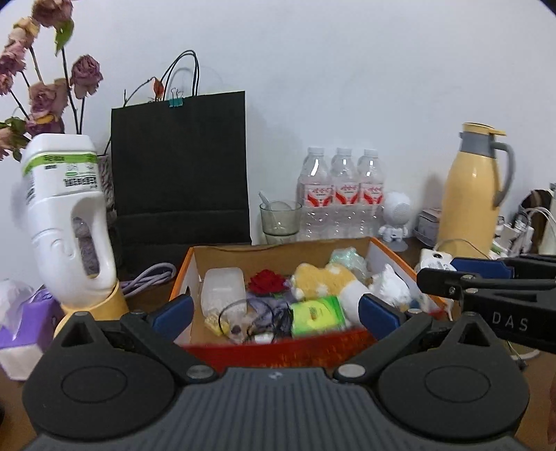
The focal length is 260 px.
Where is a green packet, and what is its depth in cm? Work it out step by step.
Location: (321, 315)
Edge pixels: (292, 320), (342, 311)
Size in the image = sqrt((342 - 292)**2 + (320 - 311)**2) = 51 px
Real size ~ 6.2 cm
Distance from the camera = focal length * real size / size in the image = 260 * 6.2 / 51 = 31.6 cm
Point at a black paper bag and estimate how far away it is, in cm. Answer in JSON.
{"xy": [180, 171], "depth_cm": 40.8}
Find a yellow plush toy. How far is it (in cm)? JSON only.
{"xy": [311, 282], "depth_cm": 33.8}
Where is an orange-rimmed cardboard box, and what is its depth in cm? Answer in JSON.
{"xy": [327, 349], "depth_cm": 24.0}
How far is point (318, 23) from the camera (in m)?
0.420
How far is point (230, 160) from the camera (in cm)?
40.8
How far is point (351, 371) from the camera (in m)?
0.059
